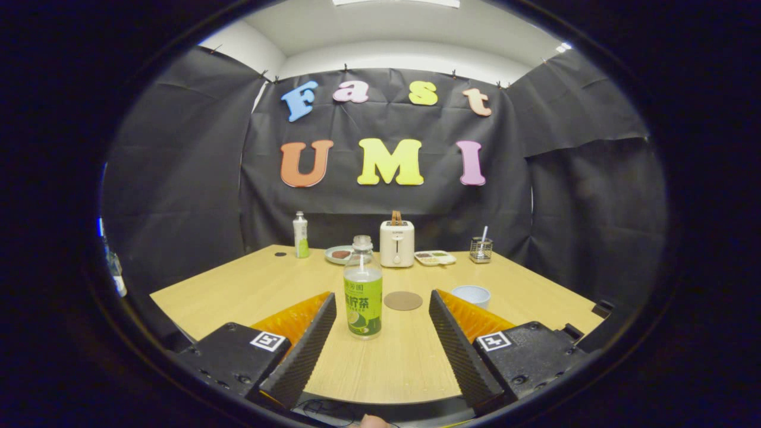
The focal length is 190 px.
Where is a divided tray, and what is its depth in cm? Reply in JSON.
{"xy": [436, 257], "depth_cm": 74.0}
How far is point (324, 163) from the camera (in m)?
0.96
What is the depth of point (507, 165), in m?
0.96
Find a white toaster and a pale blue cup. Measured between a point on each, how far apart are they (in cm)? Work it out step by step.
White toaster: at (397, 244), depth ≈ 65.9 cm
Pale blue cup: at (471, 295), depth ≈ 28.8 cm
Difference in the image plane ≈ 12.2 cm
Depth difference = 65.9 - 28.8 = 37.1 cm
Straight-line distance = √(difference in the image plane² + depth difference²) = √(12.2² + 37.1²) = 39.1 cm
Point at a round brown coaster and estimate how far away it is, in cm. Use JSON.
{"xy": [403, 299], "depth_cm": 41.4}
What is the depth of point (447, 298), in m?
0.13
